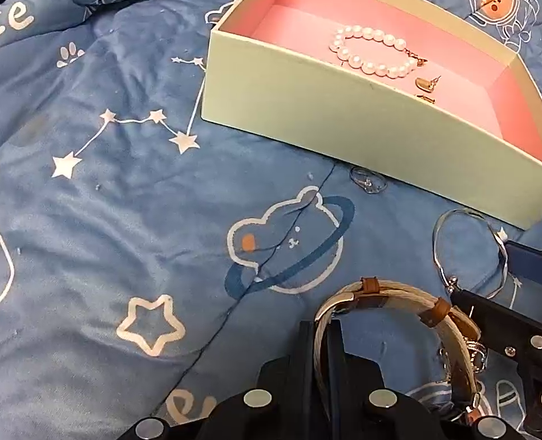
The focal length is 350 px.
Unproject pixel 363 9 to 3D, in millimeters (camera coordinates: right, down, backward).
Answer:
(64, -161, -224)

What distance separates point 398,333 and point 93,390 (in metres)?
0.112

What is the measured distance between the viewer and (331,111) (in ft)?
0.463

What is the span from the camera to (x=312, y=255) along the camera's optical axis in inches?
5.34

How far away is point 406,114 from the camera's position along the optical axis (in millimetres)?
132

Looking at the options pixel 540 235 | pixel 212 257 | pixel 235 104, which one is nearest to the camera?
pixel 212 257

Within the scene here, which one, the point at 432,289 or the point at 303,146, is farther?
the point at 303,146

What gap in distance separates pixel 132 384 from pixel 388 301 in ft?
0.295

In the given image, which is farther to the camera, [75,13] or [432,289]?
[75,13]

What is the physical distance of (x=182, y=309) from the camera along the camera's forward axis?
0.113m

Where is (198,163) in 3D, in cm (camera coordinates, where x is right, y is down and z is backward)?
(-3.1, -2.4, -14.5)

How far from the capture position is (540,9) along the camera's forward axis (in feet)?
0.824

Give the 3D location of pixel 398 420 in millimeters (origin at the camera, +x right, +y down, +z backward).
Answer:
(27, 44, -63)

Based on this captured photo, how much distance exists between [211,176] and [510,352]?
5.58 inches

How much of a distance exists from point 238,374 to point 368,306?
0.050 metres

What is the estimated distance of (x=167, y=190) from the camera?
0.134 metres

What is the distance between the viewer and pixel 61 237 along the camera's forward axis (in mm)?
111

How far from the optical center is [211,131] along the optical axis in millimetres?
157

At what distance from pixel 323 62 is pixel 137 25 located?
133 mm

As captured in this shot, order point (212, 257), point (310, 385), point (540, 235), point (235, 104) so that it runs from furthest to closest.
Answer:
point (540, 235) → point (235, 104) → point (212, 257) → point (310, 385)

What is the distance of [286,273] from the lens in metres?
0.130

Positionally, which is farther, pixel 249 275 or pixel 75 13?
pixel 75 13

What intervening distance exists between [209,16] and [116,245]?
6.66 inches
